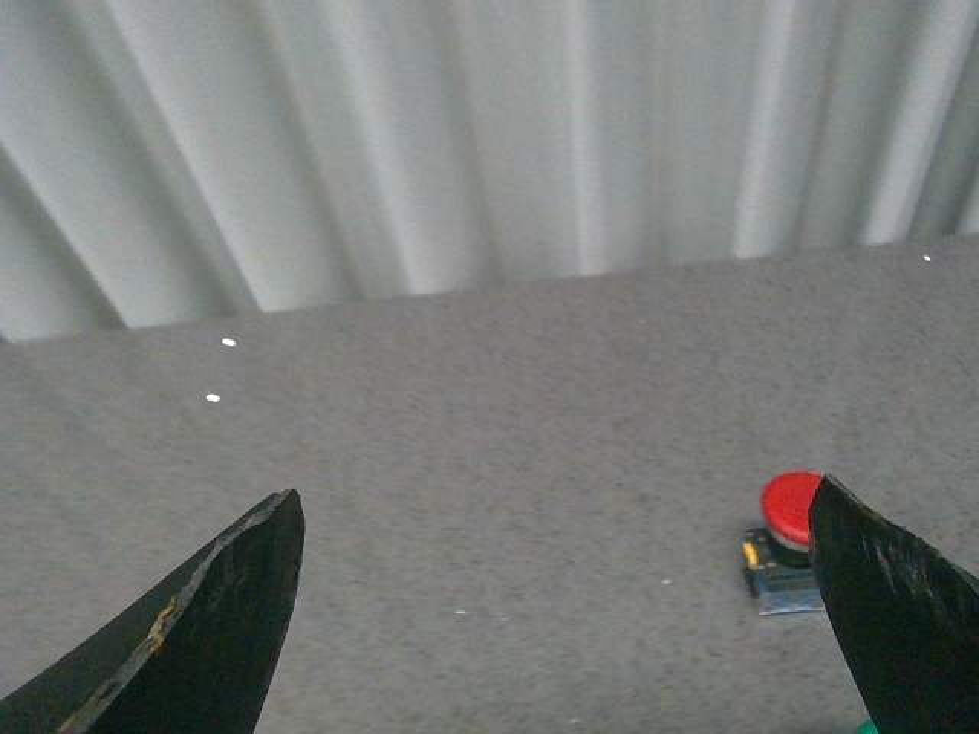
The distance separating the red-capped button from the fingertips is 223 millimeters.
